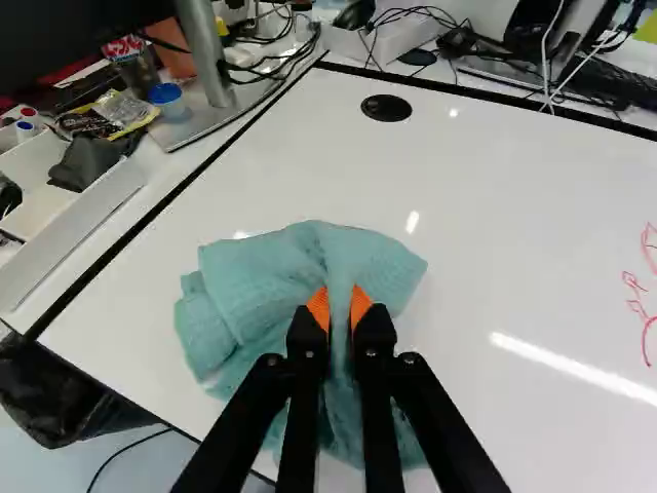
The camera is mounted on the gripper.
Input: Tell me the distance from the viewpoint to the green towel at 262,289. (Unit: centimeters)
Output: I'd say 18.2 cm.
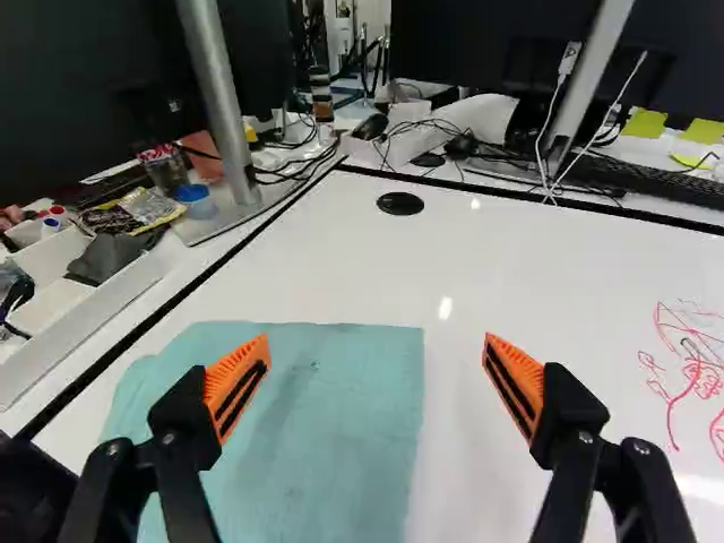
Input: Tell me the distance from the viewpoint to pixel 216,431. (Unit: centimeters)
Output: I'd say 12.1 cm.
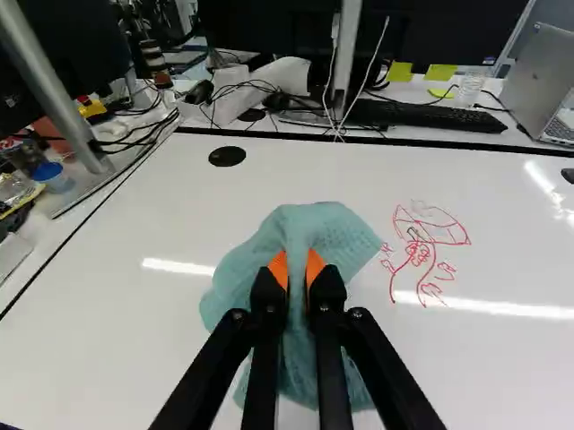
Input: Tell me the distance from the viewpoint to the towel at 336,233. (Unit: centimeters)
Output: I'd say 20.1 cm.
